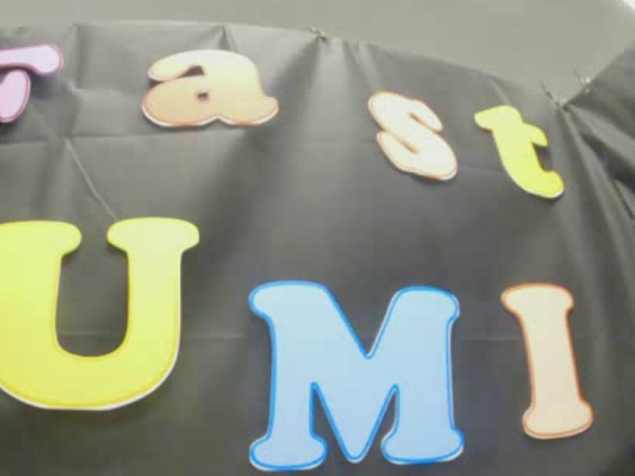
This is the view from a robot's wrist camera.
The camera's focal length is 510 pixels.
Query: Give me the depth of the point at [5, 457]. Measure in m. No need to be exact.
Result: Looks like 0.54 m.
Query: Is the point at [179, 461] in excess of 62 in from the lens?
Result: no
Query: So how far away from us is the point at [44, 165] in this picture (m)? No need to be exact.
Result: Somewhere near 0.80 m.
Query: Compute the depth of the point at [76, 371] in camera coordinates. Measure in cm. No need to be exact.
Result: 64 cm, roughly.
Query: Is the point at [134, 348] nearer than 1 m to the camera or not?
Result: yes
